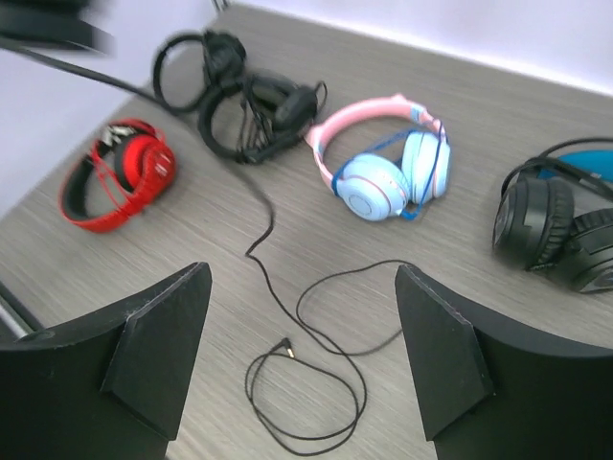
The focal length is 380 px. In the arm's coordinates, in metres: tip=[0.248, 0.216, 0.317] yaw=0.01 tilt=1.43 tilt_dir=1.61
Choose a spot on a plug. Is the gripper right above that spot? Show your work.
Plug: pixel (285, 345)
Going straight down, the gripper lands at: (361, 390)
Error right in the image ≈ -0.083 m
Error up in the image ≈ 0.052 m
Image right, in the arm's axes = (cos(yaw), sin(yaw)) = (cos(0.01), sin(0.01)) = (1.000, 0.010)
Image up, in the arm's axes = (-sin(yaw), cos(yaw)) = (-0.010, 1.000)
Move = error right · image right + error up · image up = -0.083 · (1.000, 0.010) + 0.052 · (-0.010, 1.000) = (-0.084, 0.051) m
Target = tip + move = (0.248, 0.216) + (-0.084, 0.051) = (0.164, 0.267) m
Length of the move = √((-0.084)² + 0.051²) = 0.098 m
Lined up (within 0.02 m)? 0.098 ≥ 0.02, so no
